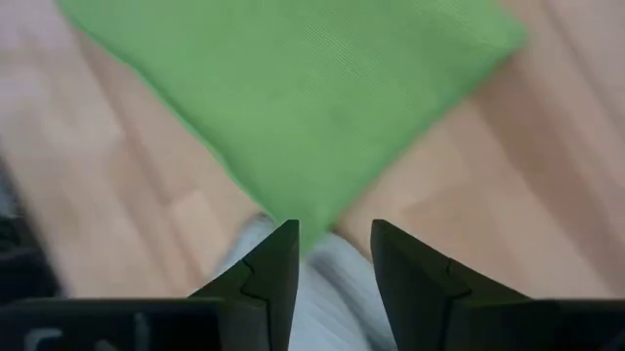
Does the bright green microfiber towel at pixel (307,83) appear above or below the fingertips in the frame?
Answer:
Above.
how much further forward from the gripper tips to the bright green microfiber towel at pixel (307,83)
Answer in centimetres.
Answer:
Approx. 12.4 cm.
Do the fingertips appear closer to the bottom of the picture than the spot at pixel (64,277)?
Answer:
No.
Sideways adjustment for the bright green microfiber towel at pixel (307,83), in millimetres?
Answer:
13 mm left.
